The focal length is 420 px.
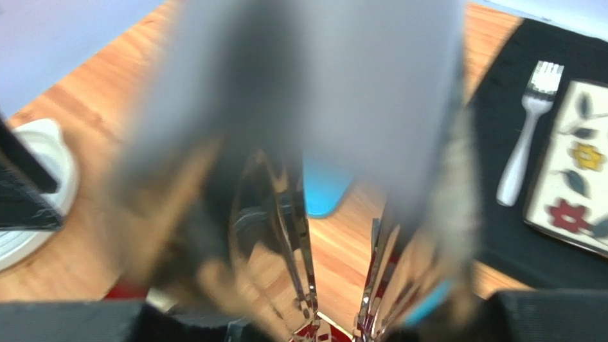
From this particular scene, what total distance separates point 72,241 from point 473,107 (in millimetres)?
470

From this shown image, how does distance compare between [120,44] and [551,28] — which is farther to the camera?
[120,44]

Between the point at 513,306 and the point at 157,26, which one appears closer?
the point at 513,306

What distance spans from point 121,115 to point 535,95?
514 millimetres

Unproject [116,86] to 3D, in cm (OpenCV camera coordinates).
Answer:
(-25.6, -11.6, 59.5)

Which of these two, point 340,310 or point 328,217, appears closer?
point 340,310

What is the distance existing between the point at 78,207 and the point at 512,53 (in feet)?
1.802

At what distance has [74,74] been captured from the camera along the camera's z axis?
0.623m

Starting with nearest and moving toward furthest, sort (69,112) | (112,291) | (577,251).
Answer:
(577,251) < (112,291) < (69,112)

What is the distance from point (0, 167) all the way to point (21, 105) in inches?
15.24

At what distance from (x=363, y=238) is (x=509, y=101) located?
239 mm

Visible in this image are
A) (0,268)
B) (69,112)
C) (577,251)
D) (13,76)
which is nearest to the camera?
(577,251)

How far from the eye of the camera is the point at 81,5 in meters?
0.655

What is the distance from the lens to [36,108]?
59.2 centimetres

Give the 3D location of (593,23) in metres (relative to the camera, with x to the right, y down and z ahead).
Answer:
(0.386, -0.197, 0.523)

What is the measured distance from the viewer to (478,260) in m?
0.374

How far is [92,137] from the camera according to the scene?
54.6cm

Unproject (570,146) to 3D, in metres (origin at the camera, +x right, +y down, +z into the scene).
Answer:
(0.278, -0.026, 0.409)

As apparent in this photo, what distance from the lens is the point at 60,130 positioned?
530 mm

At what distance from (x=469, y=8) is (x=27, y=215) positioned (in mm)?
576

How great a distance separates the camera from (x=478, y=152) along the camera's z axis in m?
0.434

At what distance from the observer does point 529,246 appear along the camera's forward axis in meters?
0.364

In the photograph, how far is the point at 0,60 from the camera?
1.975ft
